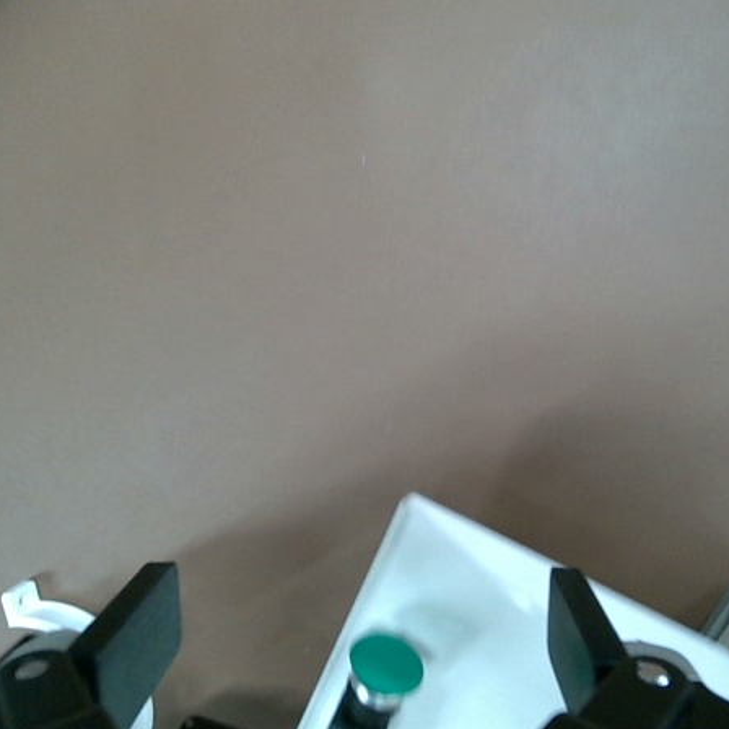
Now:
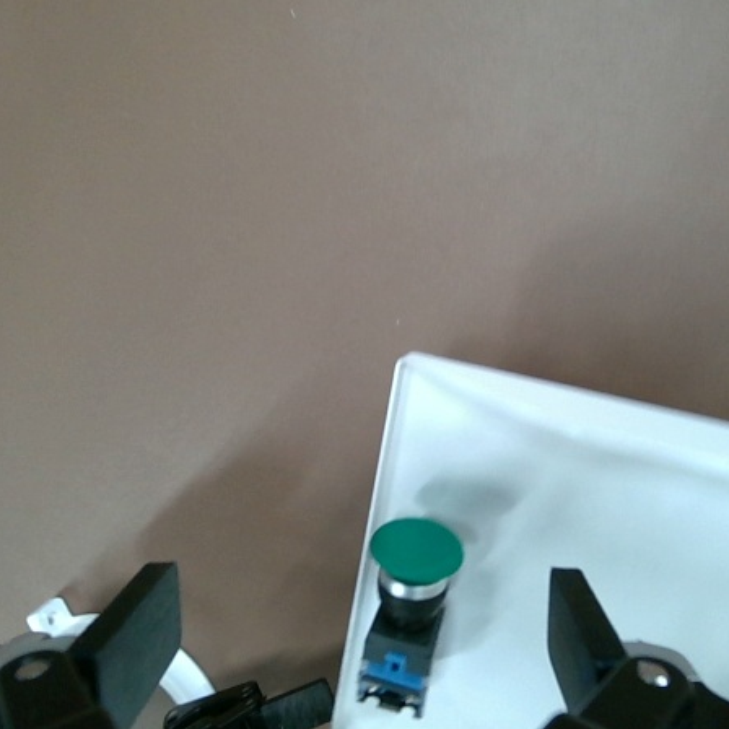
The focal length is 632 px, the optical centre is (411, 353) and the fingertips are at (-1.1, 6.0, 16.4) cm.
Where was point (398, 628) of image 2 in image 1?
[355, 724]
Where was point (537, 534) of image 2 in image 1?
[489, 664]
